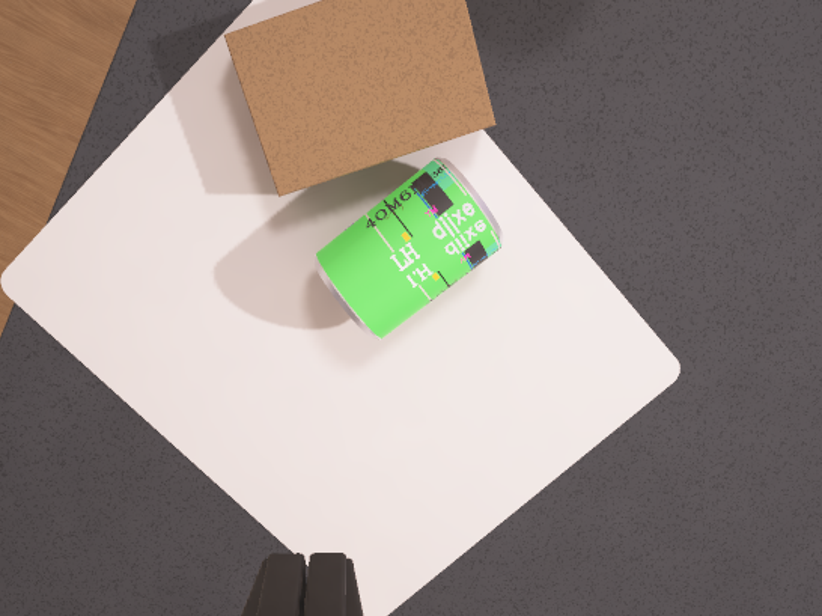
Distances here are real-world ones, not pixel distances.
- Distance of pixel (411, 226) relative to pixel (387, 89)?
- 3.5 in
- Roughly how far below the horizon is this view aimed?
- 77 degrees
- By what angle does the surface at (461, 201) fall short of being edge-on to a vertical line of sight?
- 76 degrees
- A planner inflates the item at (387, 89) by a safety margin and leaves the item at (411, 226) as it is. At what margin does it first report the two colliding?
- 0.3 in
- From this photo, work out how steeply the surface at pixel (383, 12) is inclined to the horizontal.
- 0 degrees
